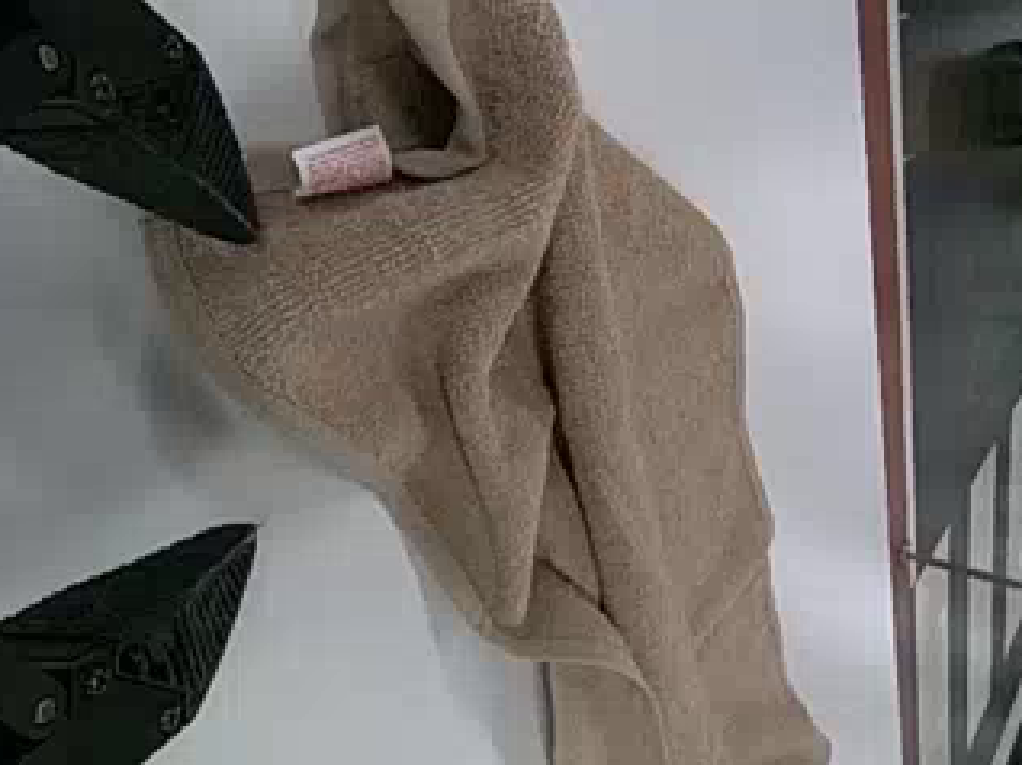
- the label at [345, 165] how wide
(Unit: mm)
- Around 15 millimetres, I'd say.
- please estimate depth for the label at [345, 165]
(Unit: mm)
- It's about 199 millimetres away.
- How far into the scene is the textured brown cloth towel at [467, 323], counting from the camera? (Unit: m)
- 0.230 metres, roughly.
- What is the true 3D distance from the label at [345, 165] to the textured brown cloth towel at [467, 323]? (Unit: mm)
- Around 62 millimetres, point to point.
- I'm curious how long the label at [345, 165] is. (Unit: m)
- Roughly 0.027 metres.
